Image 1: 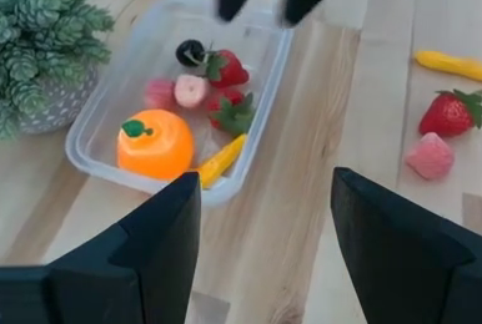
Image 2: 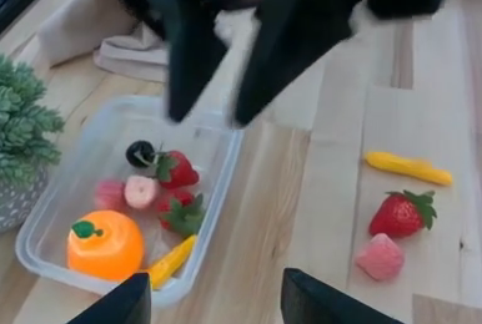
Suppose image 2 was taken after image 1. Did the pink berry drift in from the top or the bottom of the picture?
the top

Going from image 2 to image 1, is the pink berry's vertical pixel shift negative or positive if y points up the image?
positive

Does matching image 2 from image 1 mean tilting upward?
yes

